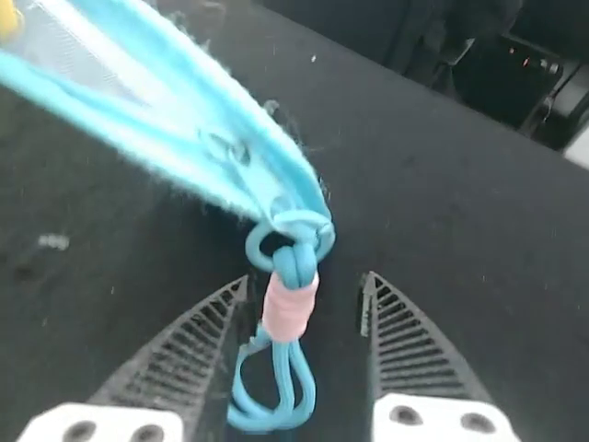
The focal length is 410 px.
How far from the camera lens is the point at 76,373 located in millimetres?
197

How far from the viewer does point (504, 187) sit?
32.5 centimetres

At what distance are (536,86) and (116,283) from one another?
1337 millimetres

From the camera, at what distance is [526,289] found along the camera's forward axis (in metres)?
0.27

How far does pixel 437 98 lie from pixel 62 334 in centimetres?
34.6

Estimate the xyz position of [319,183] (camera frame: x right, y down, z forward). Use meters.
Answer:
(0.013, -0.027, 0.296)

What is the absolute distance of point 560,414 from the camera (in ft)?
0.73

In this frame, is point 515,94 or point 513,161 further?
point 515,94

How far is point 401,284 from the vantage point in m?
0.26

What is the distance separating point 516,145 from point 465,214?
0.355 feet

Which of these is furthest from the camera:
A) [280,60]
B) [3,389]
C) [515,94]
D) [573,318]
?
[515,94]

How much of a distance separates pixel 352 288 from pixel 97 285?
0.14 m

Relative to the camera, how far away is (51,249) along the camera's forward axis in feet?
0.77

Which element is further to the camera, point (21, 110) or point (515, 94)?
point (515, 94)

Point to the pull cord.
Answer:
(287, 345)

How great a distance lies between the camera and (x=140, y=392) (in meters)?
0.08

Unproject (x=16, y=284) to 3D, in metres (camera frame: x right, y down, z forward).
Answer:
(-0.150, 0.033, 0.218)

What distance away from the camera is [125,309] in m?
0.22
